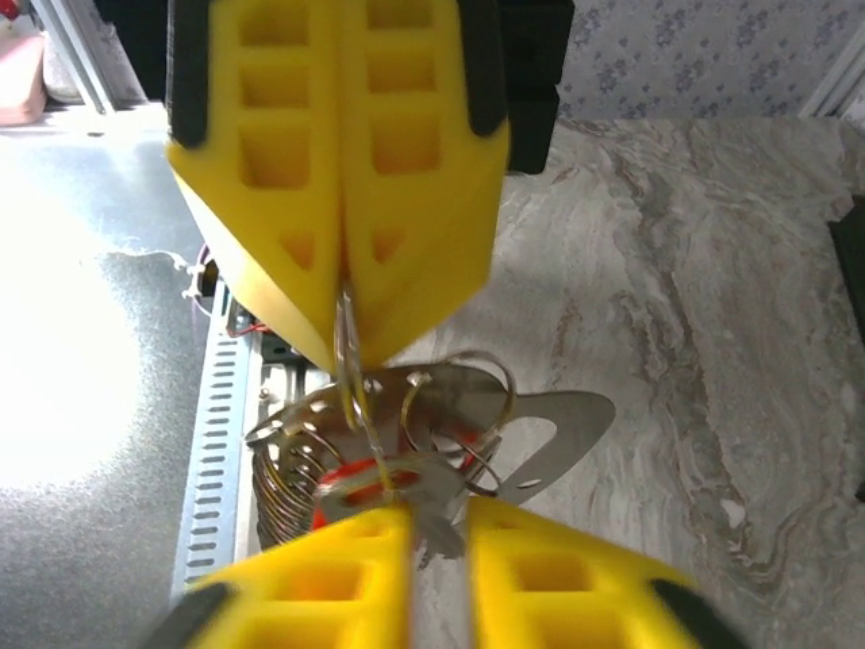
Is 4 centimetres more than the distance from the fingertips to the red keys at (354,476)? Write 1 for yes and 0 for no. 1
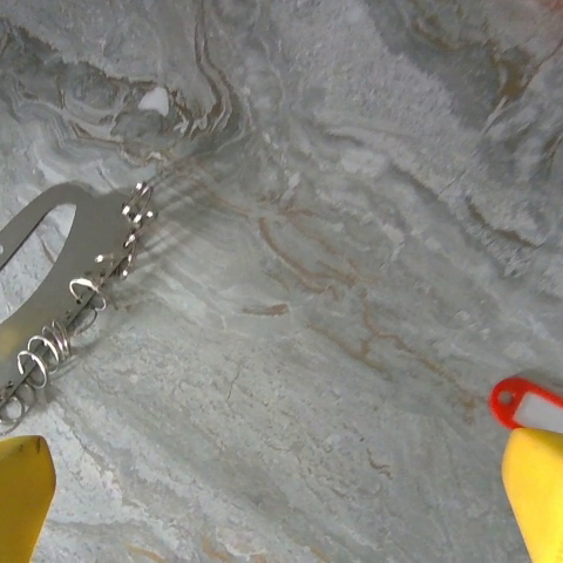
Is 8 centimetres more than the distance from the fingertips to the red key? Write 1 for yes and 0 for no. 0
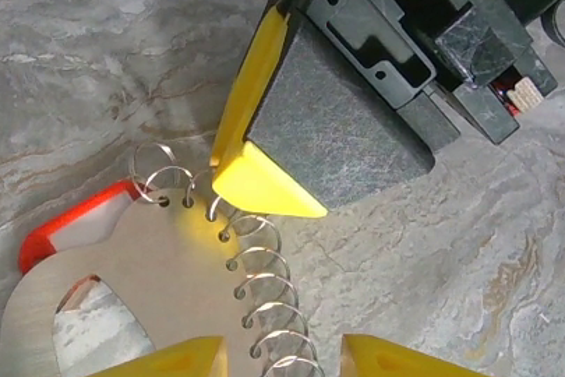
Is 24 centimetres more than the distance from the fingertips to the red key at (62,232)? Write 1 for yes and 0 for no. 1
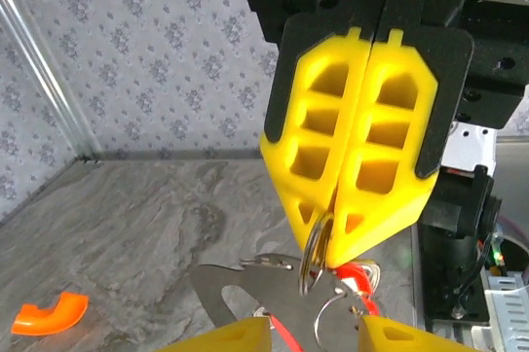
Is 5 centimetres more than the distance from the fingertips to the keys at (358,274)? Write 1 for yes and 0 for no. 1
